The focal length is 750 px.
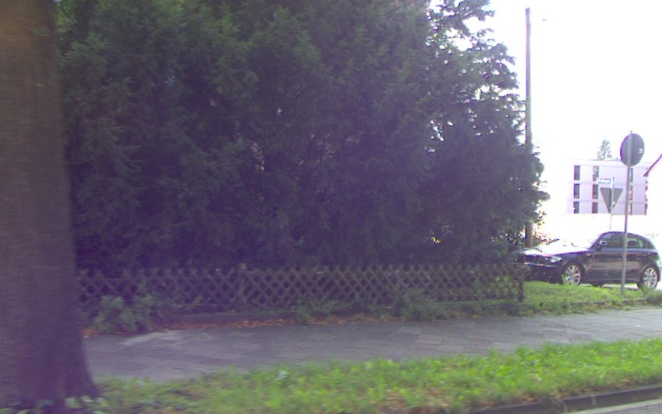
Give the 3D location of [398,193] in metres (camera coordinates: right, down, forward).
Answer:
(1.07, -0.20, 12.08)

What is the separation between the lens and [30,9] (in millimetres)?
4707

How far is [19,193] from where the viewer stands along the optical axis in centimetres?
462

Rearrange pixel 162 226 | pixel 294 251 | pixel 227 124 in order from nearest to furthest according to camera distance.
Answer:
pixel 162 226 < pixel 294 251 < pixel 227 124

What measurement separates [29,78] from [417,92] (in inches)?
321

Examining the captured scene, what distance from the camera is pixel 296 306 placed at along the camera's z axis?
10.2 metres

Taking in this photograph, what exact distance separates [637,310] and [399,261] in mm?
3952

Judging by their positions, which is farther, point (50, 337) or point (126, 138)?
point (126, 138)

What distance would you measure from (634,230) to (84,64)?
26.0 m

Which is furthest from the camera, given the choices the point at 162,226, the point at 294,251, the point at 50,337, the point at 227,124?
the point at 227,124

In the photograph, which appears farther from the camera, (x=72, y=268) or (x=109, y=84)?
(x=109, y=84)

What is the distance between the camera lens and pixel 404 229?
12852 millimetres

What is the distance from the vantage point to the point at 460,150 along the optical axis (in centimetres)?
1271

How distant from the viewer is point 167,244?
10778 mm

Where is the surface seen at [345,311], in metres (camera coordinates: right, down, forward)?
(0.19, 1.39, 10.46)

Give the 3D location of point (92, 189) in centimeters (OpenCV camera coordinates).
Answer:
(-322, -23, 1003)

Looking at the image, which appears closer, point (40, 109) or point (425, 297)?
point (40, 109)

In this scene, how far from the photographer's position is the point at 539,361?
24.8 ft

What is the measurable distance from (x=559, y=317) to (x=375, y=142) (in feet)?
12.2

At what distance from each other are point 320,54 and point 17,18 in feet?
26.8

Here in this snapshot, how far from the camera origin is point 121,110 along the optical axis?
1085 cm

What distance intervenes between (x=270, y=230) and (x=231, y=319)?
75.8 inches

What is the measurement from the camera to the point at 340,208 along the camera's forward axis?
11.7 meters
